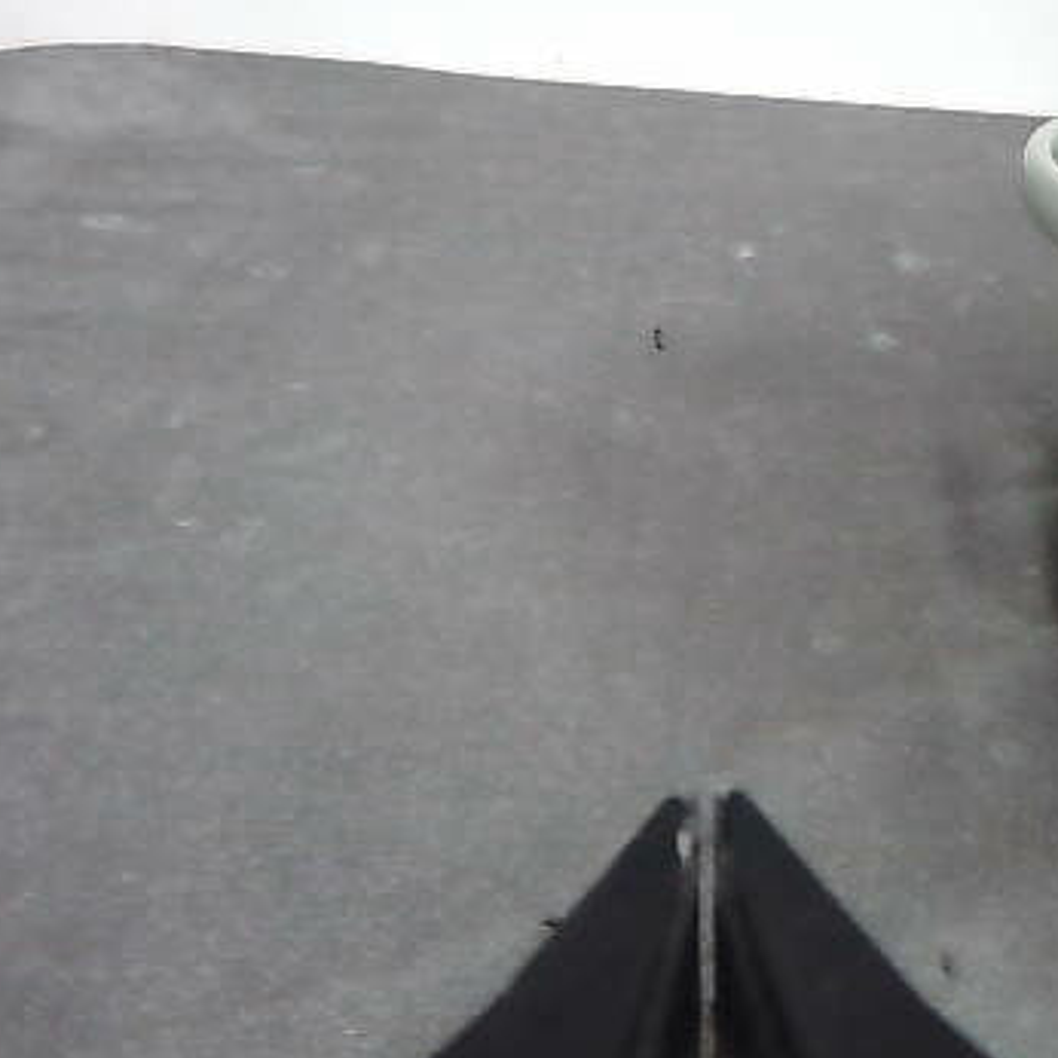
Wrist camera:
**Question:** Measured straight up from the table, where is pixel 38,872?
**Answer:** 0.0 cm.

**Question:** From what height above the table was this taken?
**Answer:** 20.9 cm.

